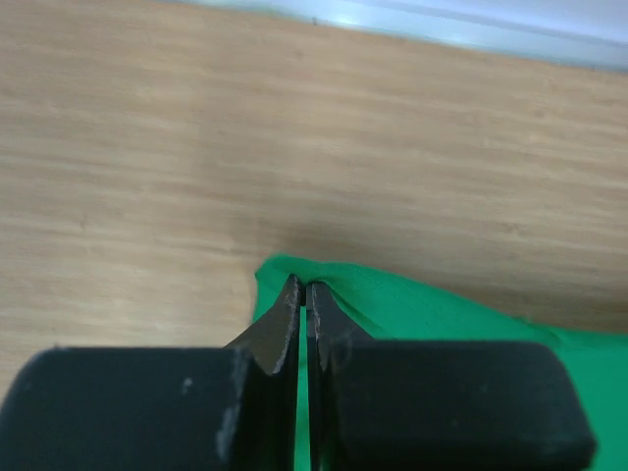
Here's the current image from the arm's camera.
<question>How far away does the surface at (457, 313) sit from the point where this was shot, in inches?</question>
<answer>11.9 inches or so.</answer>
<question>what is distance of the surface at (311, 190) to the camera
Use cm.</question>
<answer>It's roughly 33.9 centimeters from the lens.</answer>
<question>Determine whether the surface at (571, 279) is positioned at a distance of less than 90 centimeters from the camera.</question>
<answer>Yes</answer>
